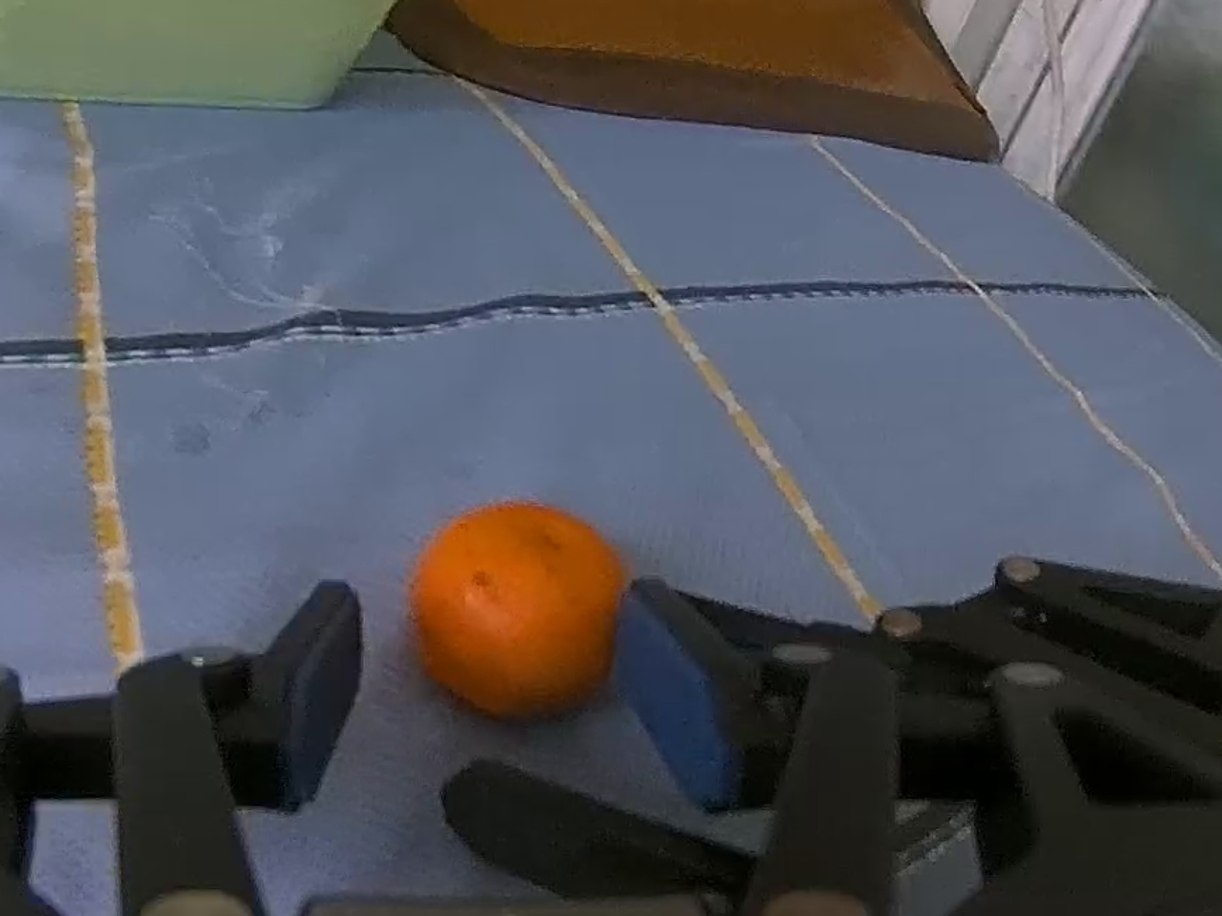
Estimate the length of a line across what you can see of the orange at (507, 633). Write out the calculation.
True span ≈ 3.4 cm
Endpoints: (493, 714), (531, 503)
Span in the image = √((531 − 493)² + (714 − 503)²) = 214 px
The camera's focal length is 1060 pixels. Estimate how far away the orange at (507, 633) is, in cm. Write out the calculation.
Depth = focal length × true span / span in the image = 1060 × 3.4 / 214 = 16.8 cm
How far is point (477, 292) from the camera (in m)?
0.272
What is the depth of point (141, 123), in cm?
29.4
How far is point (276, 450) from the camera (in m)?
0.205
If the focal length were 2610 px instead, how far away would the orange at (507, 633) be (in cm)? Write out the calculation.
Depth = focal length × true span / span in the image = 2610 × 3.4 / 214 = 41.5 cm
